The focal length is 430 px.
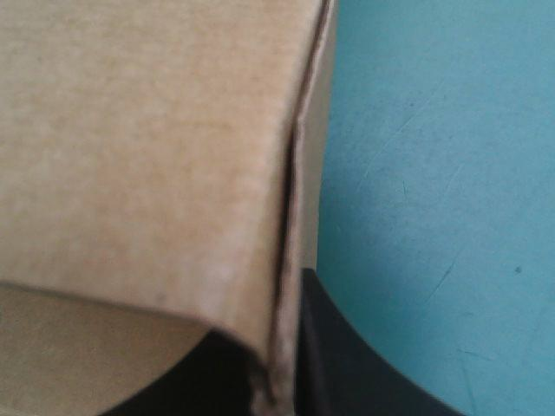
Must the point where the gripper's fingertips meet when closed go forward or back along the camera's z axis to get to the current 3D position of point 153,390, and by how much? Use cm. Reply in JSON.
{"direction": "back", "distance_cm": 5.8}

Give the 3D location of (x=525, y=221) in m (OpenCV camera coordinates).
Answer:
(0.146, 0.020, 0.253)

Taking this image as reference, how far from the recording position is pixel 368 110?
28.6 cm

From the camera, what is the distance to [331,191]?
281 millimetres

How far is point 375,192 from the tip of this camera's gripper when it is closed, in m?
0.167

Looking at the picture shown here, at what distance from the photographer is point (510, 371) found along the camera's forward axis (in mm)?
240

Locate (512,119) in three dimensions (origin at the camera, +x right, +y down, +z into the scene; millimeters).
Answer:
(145, -42, 266)

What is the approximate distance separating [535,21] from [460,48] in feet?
0.156

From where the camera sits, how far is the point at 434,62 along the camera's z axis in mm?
283

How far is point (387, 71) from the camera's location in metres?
0.289

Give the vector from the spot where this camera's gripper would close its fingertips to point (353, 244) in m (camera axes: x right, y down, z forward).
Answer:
(0.047, 0.004, 0.149)

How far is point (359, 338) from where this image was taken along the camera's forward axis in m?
0.085

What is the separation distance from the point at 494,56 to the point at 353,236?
0.477 feet

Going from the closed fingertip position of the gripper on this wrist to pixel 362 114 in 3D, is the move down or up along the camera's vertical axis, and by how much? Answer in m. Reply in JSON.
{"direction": "up", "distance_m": 0.081}

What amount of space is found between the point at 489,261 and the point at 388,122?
0.104 metres

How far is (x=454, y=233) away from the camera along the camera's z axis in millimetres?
260

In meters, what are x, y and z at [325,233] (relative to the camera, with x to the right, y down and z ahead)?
(0.032, 0.030, 0.277)

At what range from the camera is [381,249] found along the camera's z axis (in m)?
0.267

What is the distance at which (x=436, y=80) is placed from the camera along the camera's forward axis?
280 millimetres

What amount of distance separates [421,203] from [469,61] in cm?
9.8

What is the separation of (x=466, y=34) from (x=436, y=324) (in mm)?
185
